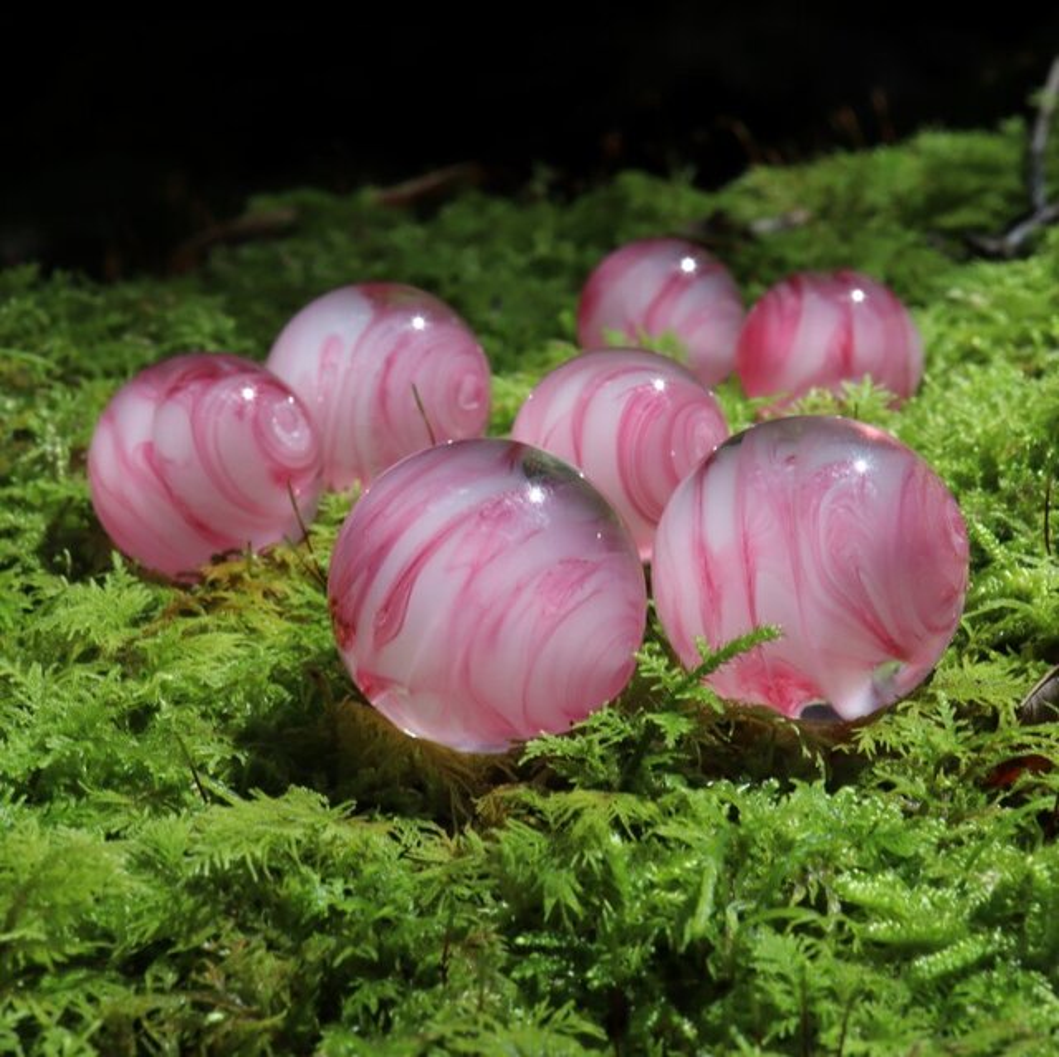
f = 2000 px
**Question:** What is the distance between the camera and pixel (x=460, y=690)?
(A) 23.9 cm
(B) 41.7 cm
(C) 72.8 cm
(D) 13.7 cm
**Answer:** D

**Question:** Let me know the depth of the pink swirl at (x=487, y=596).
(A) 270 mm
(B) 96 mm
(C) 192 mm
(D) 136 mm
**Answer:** D

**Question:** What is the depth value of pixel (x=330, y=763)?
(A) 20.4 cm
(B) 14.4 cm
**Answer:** B

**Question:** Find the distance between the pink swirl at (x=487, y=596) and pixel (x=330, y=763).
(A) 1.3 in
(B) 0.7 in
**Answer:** B

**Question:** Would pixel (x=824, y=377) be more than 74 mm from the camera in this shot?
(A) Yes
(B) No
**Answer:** A

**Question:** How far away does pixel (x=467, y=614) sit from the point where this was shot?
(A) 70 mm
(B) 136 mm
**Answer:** B

